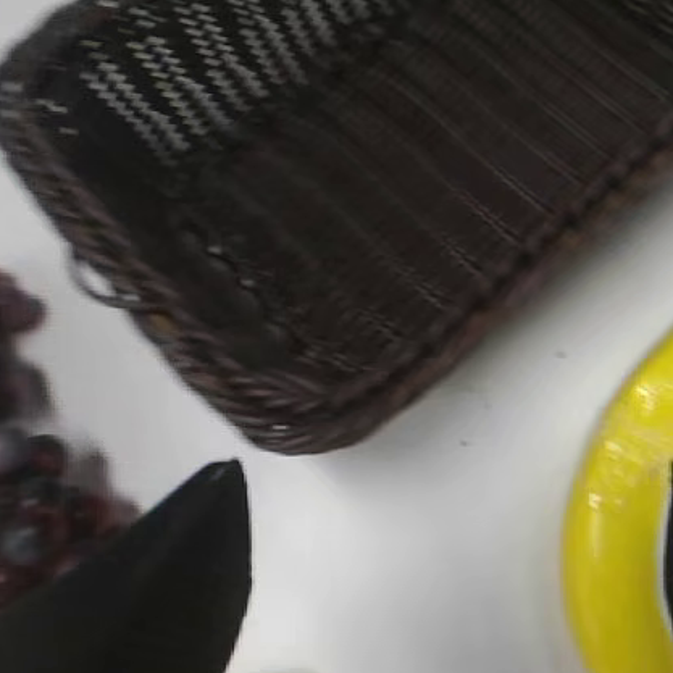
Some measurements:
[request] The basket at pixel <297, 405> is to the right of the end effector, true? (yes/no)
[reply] no
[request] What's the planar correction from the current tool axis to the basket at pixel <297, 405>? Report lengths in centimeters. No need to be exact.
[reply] 5 centimeters left, 4 centimeters down
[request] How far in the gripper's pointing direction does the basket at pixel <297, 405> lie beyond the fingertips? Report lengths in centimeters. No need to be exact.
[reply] roughly 12 centimeters
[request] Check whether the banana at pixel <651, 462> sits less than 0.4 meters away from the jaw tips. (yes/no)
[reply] yes
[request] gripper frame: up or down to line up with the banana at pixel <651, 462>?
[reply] down
